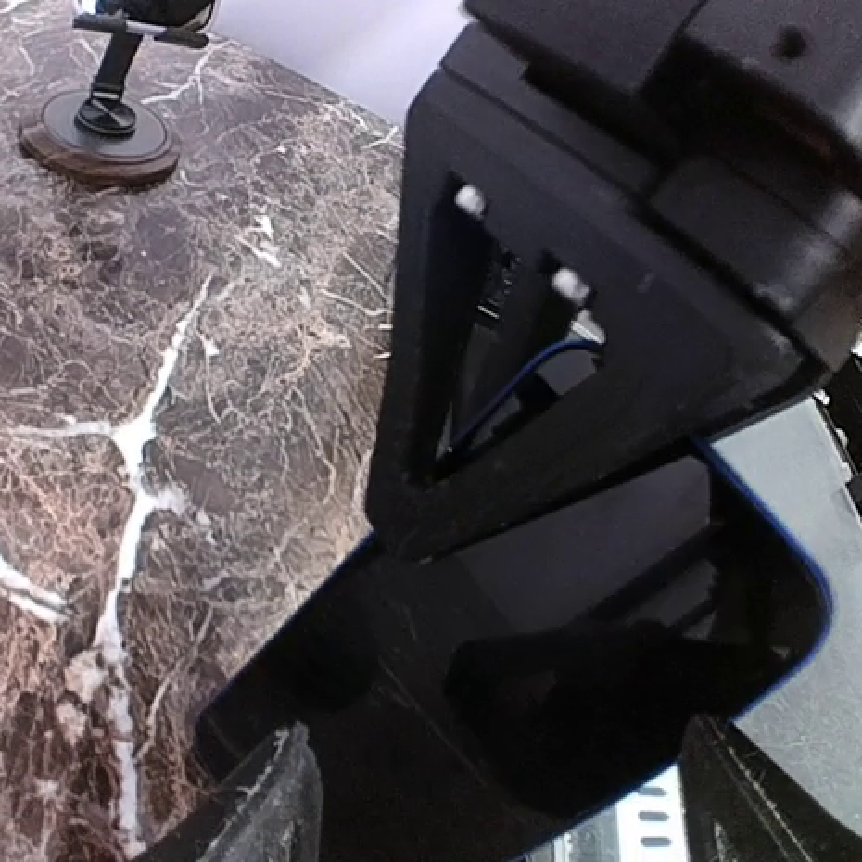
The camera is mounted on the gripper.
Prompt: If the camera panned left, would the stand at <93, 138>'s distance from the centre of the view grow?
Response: no

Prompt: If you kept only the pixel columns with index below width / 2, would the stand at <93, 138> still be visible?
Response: yes

